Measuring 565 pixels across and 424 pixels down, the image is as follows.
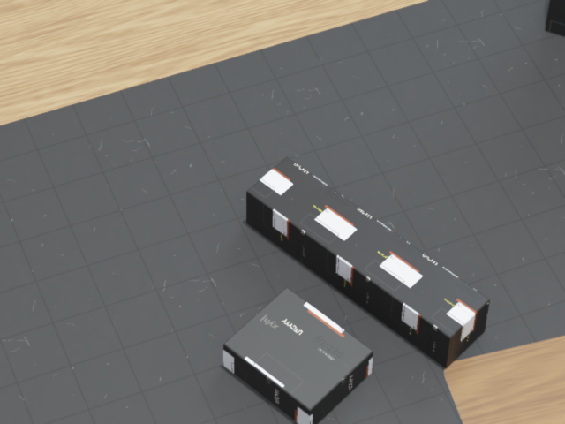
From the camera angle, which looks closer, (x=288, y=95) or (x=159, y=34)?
(x=288, y=95)

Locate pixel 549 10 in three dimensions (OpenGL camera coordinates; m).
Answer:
(0.224, 0.169, -1.729)

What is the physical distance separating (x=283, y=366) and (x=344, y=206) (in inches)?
5.78

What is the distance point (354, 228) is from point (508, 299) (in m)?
0.131

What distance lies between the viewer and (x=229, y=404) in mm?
1517

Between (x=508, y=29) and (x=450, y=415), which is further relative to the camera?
(x=508, y=29)

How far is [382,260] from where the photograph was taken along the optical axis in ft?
5.073

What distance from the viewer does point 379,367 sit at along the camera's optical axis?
1538 mm

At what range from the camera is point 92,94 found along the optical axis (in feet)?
8.619

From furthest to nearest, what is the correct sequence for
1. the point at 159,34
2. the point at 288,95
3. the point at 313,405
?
1. the point at 159,34
2. the point at 288,95
3. the point at 313,405

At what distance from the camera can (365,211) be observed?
1.629 metres

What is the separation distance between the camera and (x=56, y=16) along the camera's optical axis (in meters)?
2.709

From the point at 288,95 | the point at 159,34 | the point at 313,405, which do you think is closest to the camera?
the point at 313,405

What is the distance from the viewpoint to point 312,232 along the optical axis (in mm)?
1561

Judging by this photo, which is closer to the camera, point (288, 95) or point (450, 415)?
point (450, 415)

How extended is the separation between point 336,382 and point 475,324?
118 mm

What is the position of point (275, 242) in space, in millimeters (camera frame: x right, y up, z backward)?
(-5, -24, -1603)

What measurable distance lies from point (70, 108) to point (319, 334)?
0.317 meters

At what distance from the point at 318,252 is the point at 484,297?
0.132 meters

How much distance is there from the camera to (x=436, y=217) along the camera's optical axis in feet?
5.333

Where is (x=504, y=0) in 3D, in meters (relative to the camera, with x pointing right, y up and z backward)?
(0.191, 0.182, -1.772)

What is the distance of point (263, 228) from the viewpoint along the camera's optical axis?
1.604m

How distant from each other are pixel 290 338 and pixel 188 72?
0.301 meters
